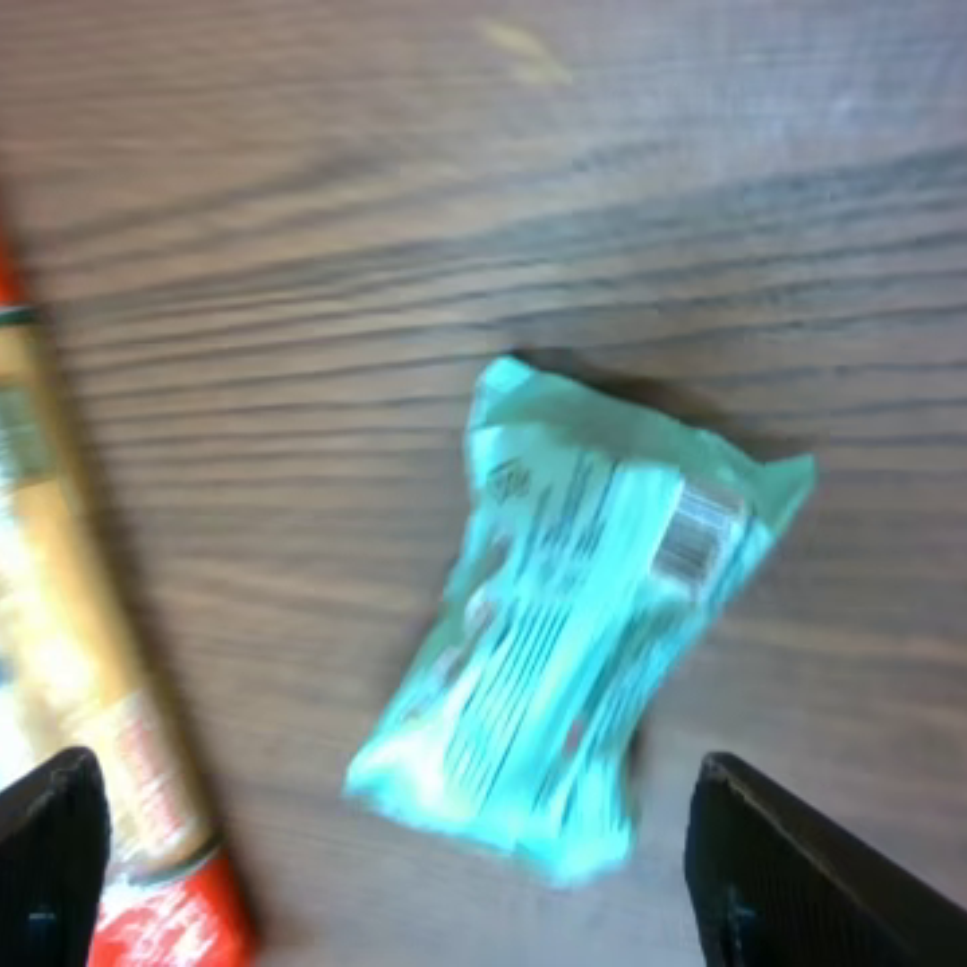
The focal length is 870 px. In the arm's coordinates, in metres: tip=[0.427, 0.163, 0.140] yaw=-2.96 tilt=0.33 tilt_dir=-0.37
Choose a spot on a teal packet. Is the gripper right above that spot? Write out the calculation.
Teal packet: pixel (629, 514)
Going straight down, the gripper lands at: (537, 498)
Error right in the image ≈ 0.022 m
Error up in the image ≈ -0.001 m
Image right, in the arm's axes = (cos(yaw), sin(yaw)) = (cos(-2.96), sin(-2.96)) = (-0.984, -0.181)
Image up, in the arm's axes = (-sin(yaw), cos(yaw)) = (0.181, -0.984)
Move = error right × image right + error up × image up = 0.022 × (-0.984, -0.181) + (-0.001) × (0.181, -0.984) = (-0.022, -0.003) m
Goal = tip + move = (0.427, 0.163) + (-0.022, -0.003) = (0.405, 0.160) m
Length of the move = √((-0.022)² + (-0.003)²) = 0.022 m
Lined up (within 0.02 m)? 0.022 ≥ 0.02, so no
